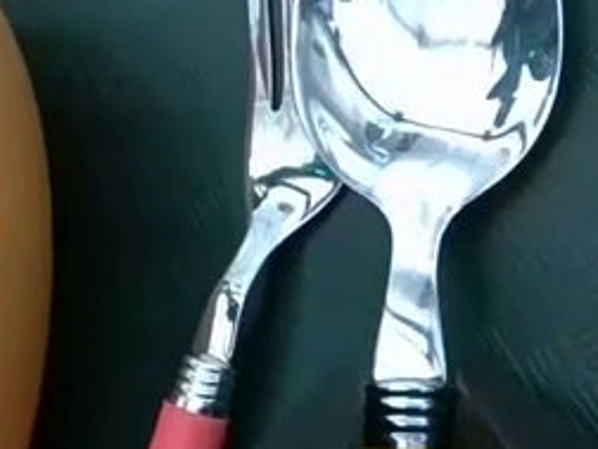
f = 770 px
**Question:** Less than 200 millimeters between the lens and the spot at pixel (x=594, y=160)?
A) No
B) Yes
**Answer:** B) Yes

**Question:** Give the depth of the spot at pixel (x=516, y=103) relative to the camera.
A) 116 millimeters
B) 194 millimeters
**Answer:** A) 116 millimeters

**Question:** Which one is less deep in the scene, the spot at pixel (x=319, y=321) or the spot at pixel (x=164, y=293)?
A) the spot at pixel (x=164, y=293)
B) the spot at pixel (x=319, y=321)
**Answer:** B) the spot at pixel (x=319, y=321)

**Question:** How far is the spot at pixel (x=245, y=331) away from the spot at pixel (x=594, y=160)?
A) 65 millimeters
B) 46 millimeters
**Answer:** A) 65 millimeters

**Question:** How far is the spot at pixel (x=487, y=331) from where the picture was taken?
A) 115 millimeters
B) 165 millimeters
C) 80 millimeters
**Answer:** A) 115 millimeters

